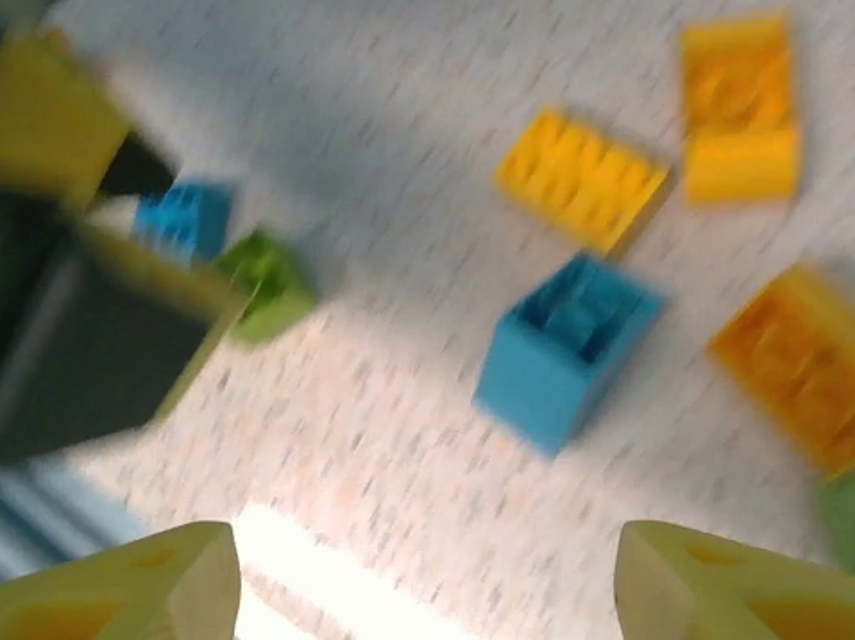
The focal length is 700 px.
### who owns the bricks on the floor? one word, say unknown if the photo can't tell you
Unknown

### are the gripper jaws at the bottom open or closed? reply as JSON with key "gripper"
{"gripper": "open"}

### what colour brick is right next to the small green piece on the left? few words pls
a blue one

### Would you say the blue lego seen at <566, 349> is less than 8 cm from the gripper's fingertips? Return a boolean.
False

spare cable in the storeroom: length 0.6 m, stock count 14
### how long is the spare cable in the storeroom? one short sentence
The spare cable is 0.6 m long.

